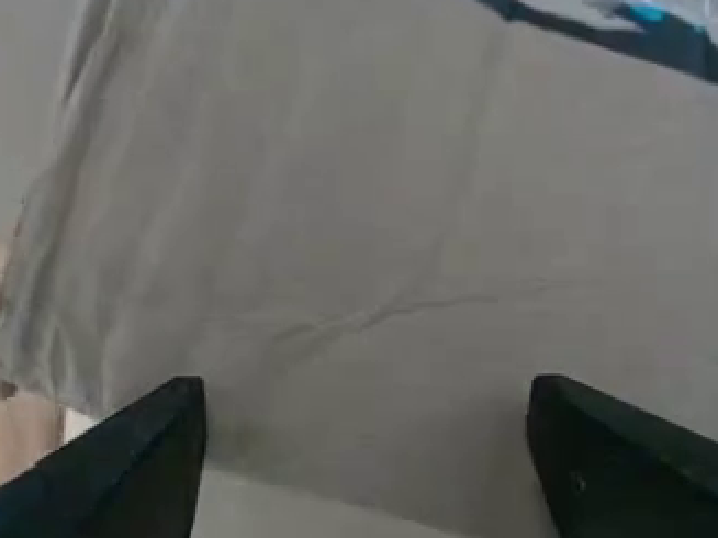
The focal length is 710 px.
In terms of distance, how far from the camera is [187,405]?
0.092 meters

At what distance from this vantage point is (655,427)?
87mm

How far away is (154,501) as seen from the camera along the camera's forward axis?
79mm

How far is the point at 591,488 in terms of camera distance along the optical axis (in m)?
0.090

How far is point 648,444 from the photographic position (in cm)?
8.2

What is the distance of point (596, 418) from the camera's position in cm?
9.0
